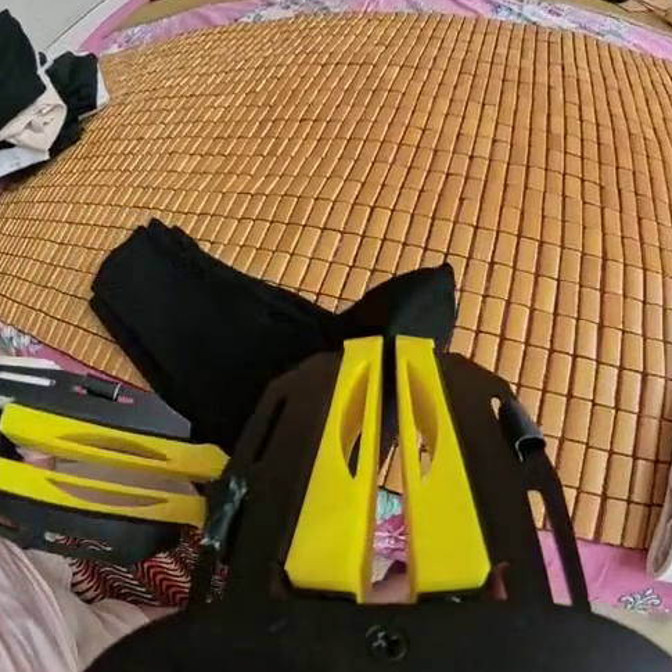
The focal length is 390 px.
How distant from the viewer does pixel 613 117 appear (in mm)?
408

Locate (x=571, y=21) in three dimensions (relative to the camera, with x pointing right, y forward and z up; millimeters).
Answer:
(448, 529, 644)

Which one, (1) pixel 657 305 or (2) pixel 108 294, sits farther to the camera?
(2) pixel 108 294

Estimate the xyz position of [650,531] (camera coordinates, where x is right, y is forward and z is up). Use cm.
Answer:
(26.4, 23.4, -17.0)

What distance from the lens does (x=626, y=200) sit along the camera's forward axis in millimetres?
358

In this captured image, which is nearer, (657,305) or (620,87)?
(657,305)

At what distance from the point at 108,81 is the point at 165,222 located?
70.9 centimetres

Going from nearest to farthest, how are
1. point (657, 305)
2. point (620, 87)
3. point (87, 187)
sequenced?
point (657, 305), point (620, 87), point (87, 187)

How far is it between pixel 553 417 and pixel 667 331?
156mm

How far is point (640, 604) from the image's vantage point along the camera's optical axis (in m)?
0.232

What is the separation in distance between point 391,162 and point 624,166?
0.304 meters

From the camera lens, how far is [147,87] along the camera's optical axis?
72.1cm

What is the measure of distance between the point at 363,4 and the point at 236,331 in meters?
0.782

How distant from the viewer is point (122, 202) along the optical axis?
555 mm

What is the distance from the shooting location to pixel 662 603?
221mm

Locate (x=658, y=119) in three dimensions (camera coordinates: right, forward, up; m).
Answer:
(0.468, 0.392, 0.331)

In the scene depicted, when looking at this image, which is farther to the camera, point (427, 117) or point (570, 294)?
point (427, 117)

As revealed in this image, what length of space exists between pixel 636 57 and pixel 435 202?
559mm

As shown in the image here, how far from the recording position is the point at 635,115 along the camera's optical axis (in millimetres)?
402

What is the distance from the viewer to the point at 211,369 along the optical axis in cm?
39.1

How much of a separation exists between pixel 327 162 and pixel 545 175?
0.275 m

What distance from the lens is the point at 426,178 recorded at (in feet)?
1.419

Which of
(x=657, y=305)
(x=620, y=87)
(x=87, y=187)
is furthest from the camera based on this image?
(x=87, y=187)
